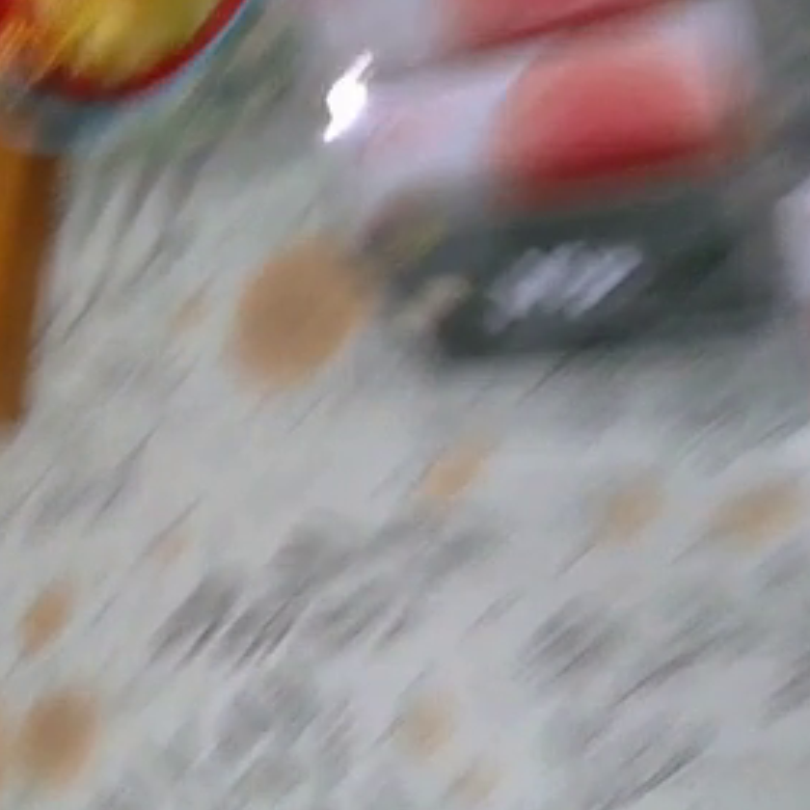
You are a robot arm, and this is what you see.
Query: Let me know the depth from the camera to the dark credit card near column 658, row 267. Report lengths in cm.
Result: 23.9 centimetres or so.
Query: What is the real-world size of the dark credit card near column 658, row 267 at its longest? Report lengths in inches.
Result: I'd put the dark credit card near column 658, row 267 at 3.3 inches.
